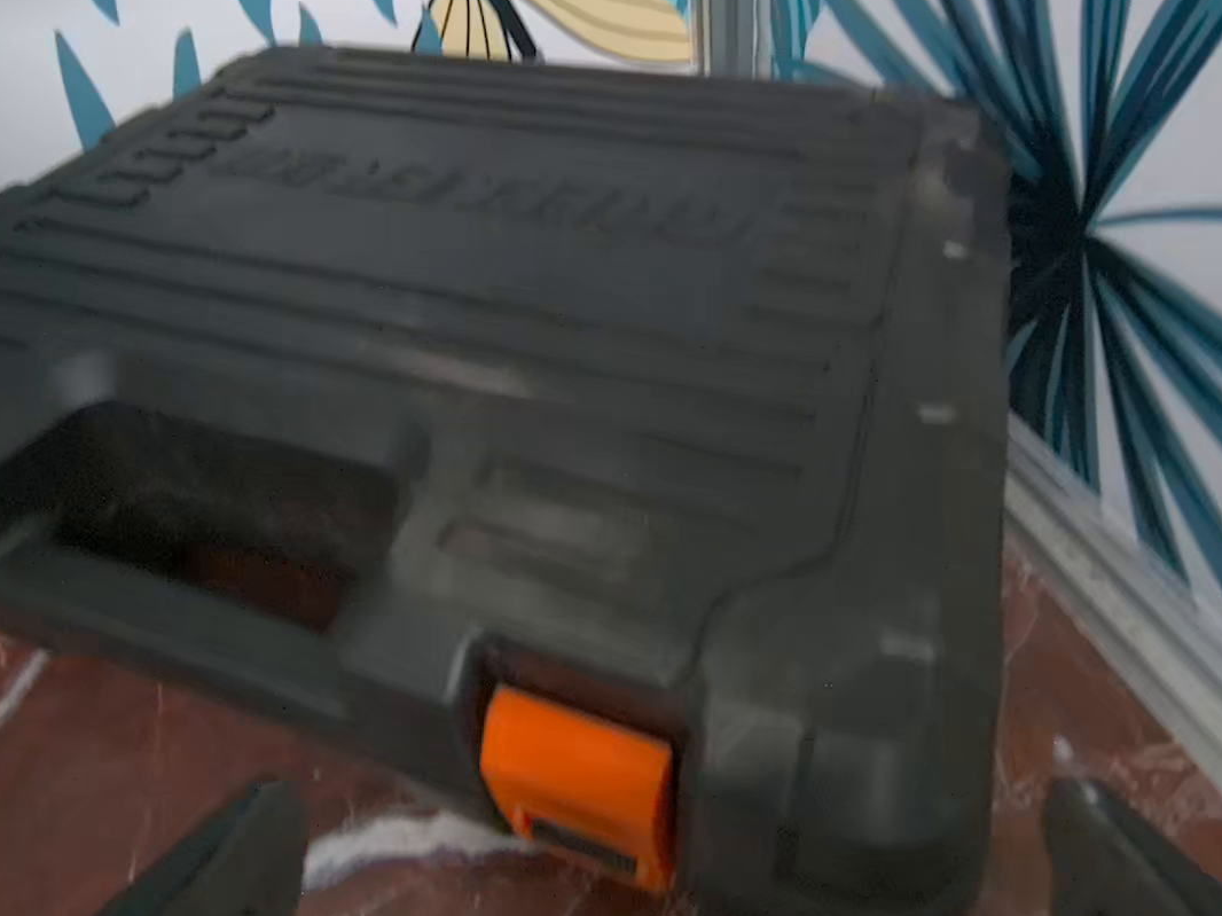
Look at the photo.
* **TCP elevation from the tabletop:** 4.2in.
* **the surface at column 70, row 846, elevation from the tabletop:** 0.0in.
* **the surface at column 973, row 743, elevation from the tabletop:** 2.8in.
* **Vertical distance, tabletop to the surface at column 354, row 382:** 3.1in.
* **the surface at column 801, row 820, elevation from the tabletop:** 2.7in.
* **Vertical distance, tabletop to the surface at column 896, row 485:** 3.1in.
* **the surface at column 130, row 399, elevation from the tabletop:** 2.8in.
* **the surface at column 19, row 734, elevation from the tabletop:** 0.0in.
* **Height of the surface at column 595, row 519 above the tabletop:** 3.1in.
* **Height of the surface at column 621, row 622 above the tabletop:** 3.1in.
